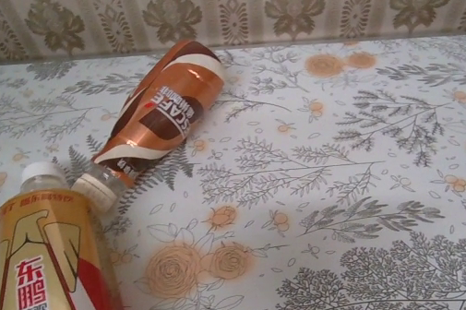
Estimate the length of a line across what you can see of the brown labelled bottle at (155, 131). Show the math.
Physical span ≈ 5.2 cm
Endpoints: (123, 106), (174, 147)
Span in the image = √((174 − 123)² + (147 − 106)²) = 65 px
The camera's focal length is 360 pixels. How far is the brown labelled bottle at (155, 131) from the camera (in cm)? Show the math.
Distance from the camera = focal length × physical span / span in the image = 360 × 5.2 / 65 = 28.8 cm
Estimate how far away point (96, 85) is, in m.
0.390
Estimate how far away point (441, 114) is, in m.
0.331
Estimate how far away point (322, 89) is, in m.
0.361
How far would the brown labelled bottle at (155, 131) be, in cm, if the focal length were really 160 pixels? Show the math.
Distance from the camera = focal length × physical span / span in the image = 160 × 5.2 / 65 = 12.8 cm
